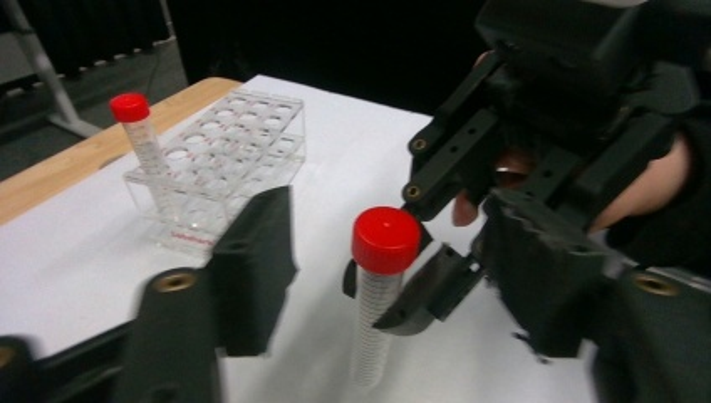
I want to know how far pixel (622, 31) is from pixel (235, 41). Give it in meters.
1.505 m
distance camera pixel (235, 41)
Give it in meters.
1.387 m
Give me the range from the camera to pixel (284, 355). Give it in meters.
0.242 m
